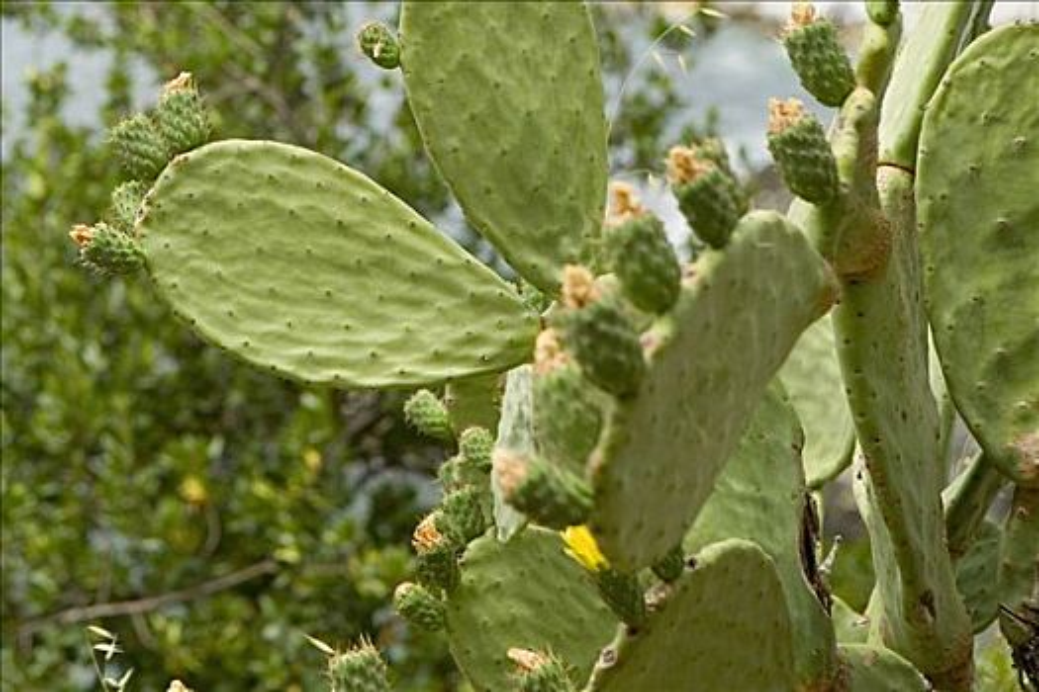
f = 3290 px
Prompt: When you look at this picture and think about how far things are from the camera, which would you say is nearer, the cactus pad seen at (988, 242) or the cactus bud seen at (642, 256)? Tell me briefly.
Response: The closer one is the cactus bud.

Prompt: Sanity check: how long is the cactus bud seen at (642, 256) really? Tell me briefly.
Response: 0.08 m or so.

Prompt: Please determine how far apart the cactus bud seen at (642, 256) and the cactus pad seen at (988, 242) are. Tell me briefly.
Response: I get 0.64 m.

